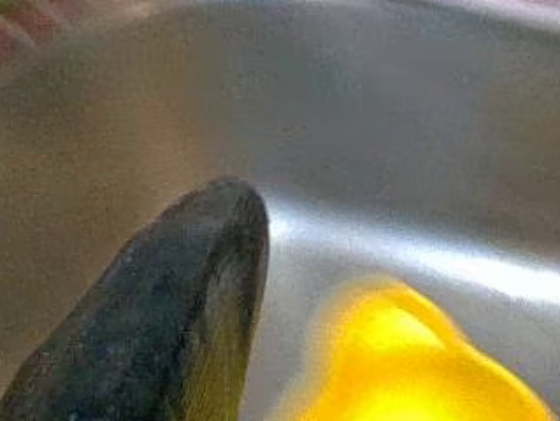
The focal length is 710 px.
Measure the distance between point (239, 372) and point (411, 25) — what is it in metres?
0.245

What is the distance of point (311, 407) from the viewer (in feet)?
0.890

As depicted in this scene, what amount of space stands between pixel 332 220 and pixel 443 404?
14.7cm

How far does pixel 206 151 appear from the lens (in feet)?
1.232

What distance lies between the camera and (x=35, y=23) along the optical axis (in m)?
0.313

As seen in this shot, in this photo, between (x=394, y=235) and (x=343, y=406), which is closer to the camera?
(x=343, y=406)

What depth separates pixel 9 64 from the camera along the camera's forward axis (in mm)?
301

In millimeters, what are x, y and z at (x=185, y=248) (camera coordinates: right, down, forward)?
(-10, 4, 79)

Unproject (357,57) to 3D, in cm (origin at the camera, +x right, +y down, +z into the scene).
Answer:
(3.7, -7.2, 32.5)

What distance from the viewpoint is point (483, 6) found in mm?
282

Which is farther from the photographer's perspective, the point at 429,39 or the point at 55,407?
the point at 429,39

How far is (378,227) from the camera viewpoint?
38.1 cm

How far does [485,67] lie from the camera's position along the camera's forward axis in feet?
0.964

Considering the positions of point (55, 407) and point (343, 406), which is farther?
point (343, 406)

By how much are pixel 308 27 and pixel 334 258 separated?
129 millimetres

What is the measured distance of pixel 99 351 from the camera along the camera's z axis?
6.6cm

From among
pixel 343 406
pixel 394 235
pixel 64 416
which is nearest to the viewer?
pixel 64 416

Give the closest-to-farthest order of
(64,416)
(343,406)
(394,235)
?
1. (64,416)
2. (343,406)
3. (394,235)

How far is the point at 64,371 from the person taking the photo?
0.065 meters

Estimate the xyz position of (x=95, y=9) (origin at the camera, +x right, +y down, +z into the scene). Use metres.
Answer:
(-0.082, -0.092, 0.331)

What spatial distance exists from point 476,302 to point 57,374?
0.315 meters
